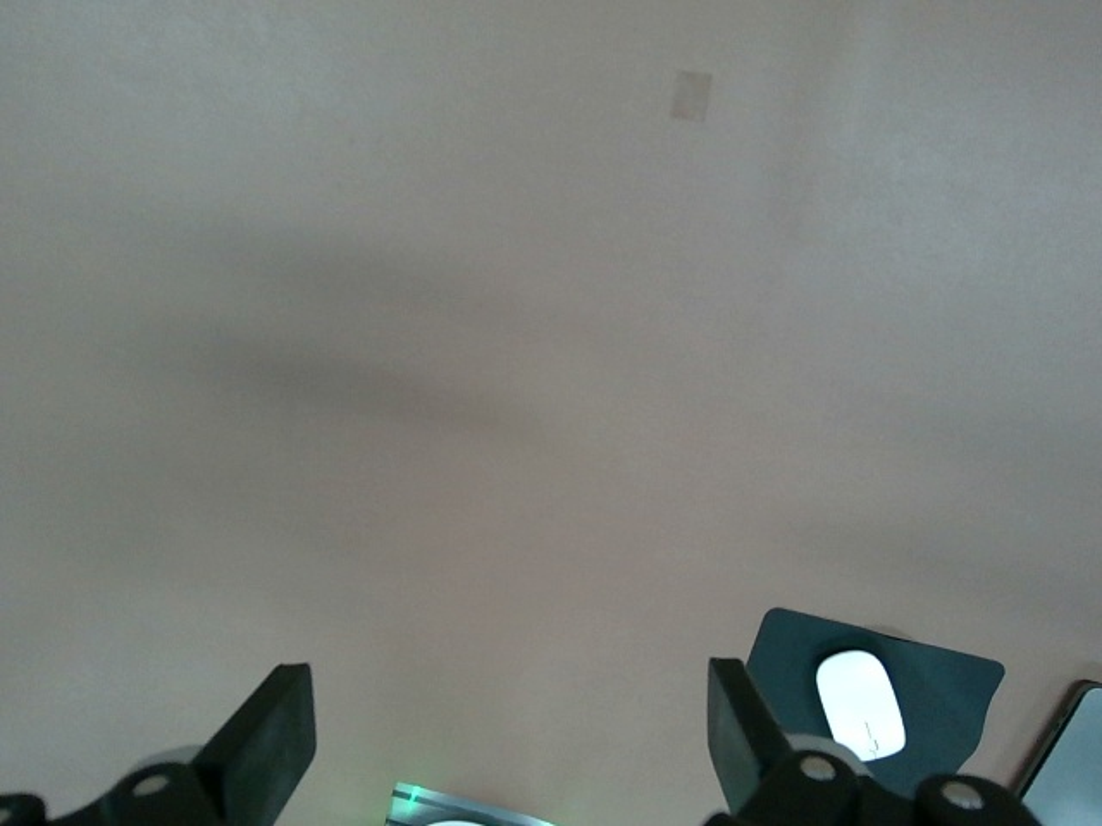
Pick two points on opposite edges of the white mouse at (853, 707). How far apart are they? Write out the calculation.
Real size ≈ 5.7 cm
Endpoints: (827, 716), (894, 694)
Size in the image = √((894 − 827)² + (716 − 694)²) = 71 px
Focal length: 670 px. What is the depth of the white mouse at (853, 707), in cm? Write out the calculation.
Depth = focal length × real size ÷ size in the image = 670 × 5.7 ÷ 71 = 53.8 cm
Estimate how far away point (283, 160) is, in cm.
47.3
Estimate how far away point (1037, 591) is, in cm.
52.4
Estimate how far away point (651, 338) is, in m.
0.490
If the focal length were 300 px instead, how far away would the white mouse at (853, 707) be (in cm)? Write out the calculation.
Depth = focal length × real size ÷ size in the image = 300 × 5.7 ÷ 71 = 24.1 cm
